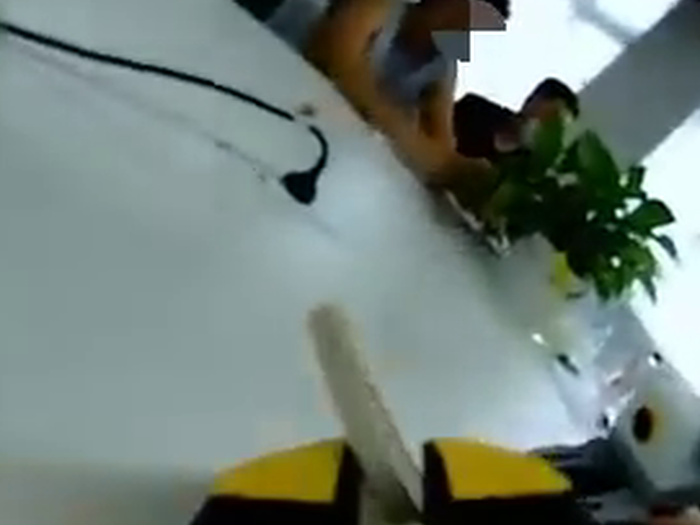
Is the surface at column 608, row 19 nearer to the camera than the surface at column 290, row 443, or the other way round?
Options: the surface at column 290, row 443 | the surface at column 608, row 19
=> the surface at column 290, row 443
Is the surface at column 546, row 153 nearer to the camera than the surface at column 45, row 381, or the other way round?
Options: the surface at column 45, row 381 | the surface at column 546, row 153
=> the surface at column 45, row 381
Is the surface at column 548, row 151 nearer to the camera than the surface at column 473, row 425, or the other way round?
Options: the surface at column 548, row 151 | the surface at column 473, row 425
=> the surface at column 473, row 425
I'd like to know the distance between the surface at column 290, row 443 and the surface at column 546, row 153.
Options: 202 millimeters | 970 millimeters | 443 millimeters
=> 970 millimeters
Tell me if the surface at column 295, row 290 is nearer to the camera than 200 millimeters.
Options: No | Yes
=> No
